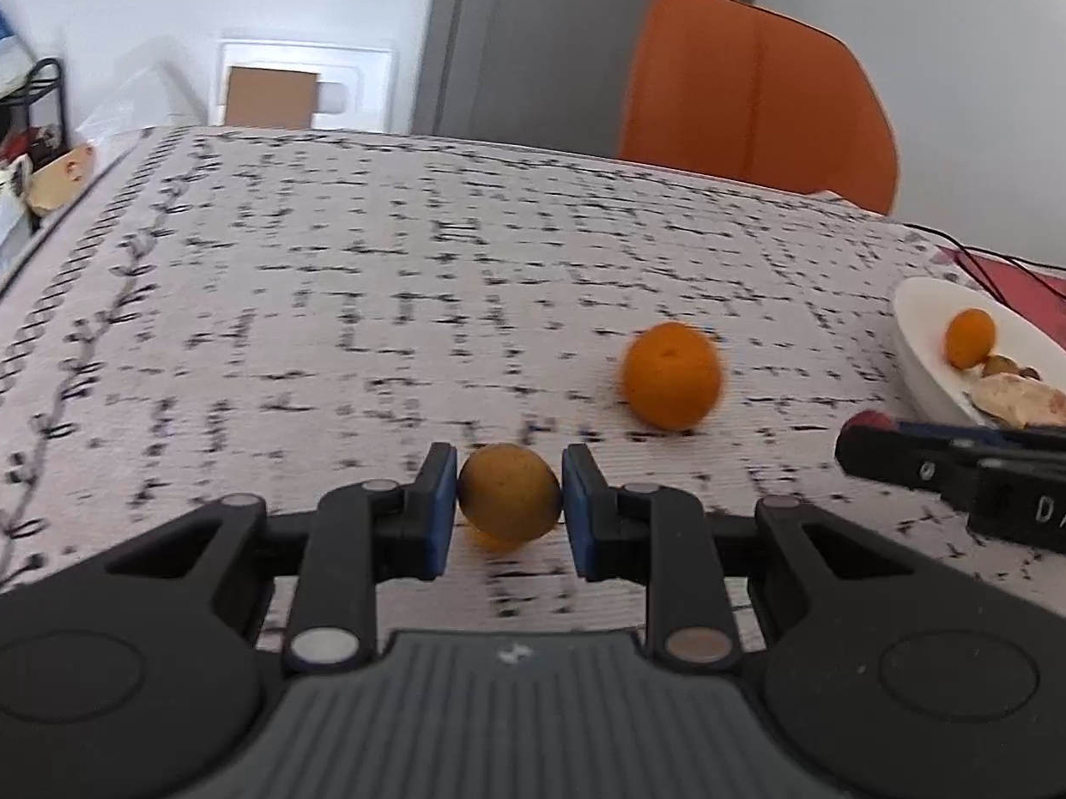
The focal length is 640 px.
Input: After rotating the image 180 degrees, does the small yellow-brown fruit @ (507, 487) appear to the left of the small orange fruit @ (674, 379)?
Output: No.
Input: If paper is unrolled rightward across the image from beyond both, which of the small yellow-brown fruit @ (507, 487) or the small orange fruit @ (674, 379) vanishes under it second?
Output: The small orange fruit.
